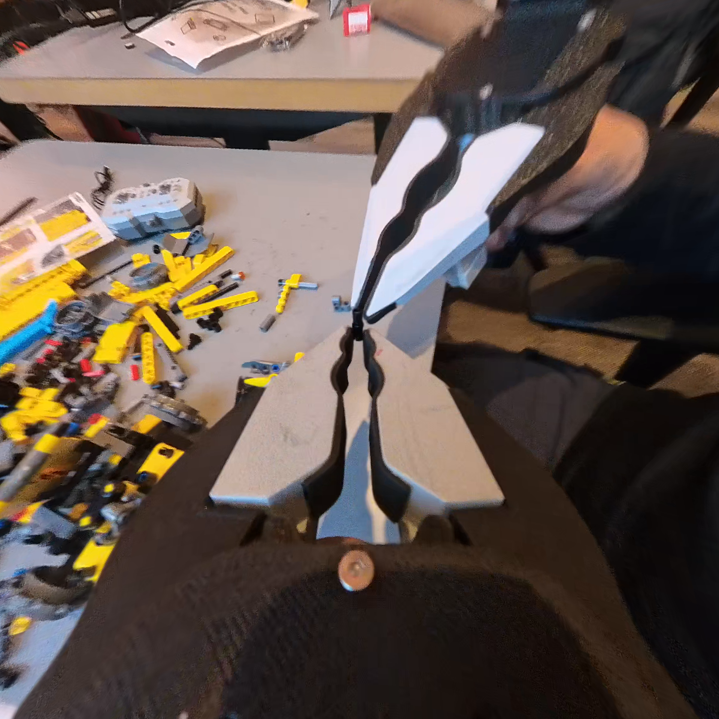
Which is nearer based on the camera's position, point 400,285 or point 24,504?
point 400,285

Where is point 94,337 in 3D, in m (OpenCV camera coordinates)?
(-0.254, -0.021, 0.289)

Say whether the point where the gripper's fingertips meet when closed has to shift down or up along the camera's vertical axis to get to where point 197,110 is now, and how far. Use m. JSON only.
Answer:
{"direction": "up", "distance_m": 0.348}

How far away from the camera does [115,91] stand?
428 mm

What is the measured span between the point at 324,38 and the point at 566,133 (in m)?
0.49

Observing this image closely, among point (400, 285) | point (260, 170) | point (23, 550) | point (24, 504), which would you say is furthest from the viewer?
point (260, 170)

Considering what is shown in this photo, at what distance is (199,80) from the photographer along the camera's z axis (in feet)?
1.27

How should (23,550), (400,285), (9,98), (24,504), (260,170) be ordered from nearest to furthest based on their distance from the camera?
(400,285), (24,504), (23,550), (260,170), (9,98)

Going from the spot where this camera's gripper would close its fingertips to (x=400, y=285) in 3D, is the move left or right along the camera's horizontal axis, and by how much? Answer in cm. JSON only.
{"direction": "right", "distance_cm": 1.8}

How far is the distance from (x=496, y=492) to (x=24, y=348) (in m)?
0.42

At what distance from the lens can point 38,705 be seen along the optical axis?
0.04m

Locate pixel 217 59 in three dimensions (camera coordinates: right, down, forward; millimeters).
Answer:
(-192, -406, 408)

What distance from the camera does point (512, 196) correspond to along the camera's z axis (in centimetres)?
11.9

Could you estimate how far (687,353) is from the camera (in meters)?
0.33

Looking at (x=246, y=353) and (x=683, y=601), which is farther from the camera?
(x=246, y=353)

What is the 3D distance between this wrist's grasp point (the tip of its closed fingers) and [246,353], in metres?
0.15

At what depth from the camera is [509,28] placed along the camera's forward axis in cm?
13.8

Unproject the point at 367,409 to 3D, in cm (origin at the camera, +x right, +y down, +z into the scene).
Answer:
(0.6, 3.8, 23.2)

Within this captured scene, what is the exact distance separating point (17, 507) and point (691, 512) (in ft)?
1.17

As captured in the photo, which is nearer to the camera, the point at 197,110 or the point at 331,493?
the point at 331,493

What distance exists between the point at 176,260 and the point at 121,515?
0.27m

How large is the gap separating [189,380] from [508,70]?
0.29 m

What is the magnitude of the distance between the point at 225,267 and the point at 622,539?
396 millimetres

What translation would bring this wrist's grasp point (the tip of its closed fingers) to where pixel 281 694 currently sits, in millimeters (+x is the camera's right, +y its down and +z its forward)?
(-10, 57, -114)

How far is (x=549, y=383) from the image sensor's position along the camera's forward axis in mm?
318

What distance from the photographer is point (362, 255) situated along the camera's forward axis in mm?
142

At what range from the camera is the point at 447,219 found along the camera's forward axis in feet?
0.41
